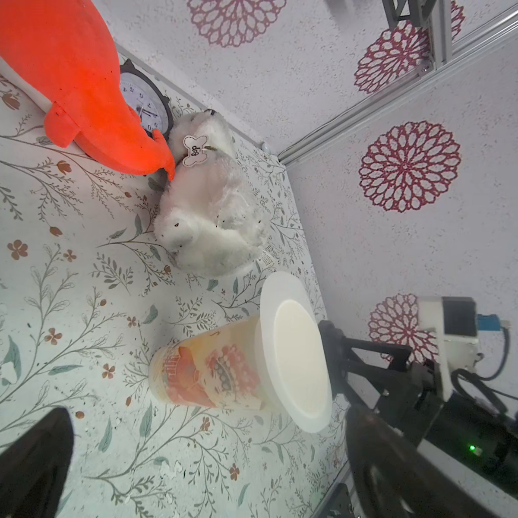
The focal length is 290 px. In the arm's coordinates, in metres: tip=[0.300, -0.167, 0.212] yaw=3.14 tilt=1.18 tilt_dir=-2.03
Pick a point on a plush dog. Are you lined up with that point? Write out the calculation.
Plush dog: at (212, 215)
Spot straight below the gripper: (17, 426)
Gap right in the image ~ 0.110 m
Gap up in the image ~ 0.193 m
Image right, in the arm's axes = (cos(yaw), sin(yaw)) = (cos(3.14), sin(3.14)) = (-1.000, 0.002)
Image up, in the arm's axes = (-sin(yaw), cos(yaw)) = (-0.002, -1.000)
Move = gap right * image right + gap up * image up = 0.110 * (-1.000, 0.002) + 0.193 * (-0.002, -1.000) = (-0.110, -0.193) m
New position = tip + move = (0.300, -0.167) + (-0.110, -0.193) = (0.190, -0.360) m
Length of the move = sqrt((-0.110)**2 + (-0.193)**2) = 0.222 m
Lined up (within 0.02 m)? 0.222 >= 0.02, so no
